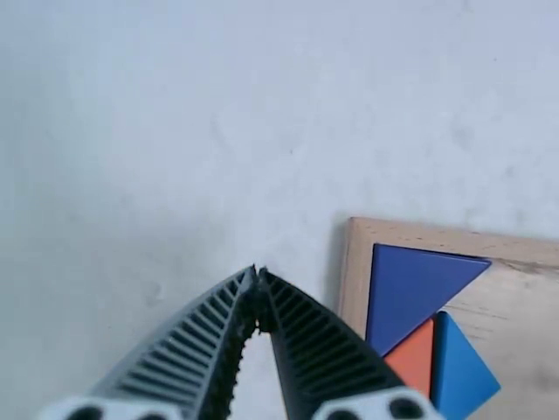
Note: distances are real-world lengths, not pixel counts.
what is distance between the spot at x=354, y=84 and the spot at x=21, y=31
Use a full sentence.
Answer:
Taking depth into account, the spot at x=354, y=84 and the spot at x=21, y=31 are 5.1 inches apart.
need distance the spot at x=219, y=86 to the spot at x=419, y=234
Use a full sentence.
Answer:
distance from the spot at x=219, y=86 to the spot at x=419, y=234 is roughly 3.7 inches
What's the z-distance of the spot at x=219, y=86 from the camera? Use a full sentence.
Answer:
The distance between the lens and the spot at x=219, y=86 is 6.1 inches.
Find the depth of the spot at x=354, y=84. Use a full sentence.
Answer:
The photo places the spot at x=354, y=84 at a depth of 6.2 inches.
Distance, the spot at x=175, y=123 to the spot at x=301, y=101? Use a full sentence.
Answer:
The distance from the spot at x=175, y=123 to the spot at x=301, y=101 is 1.9 inches.
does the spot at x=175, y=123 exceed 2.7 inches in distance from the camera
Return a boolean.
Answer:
True
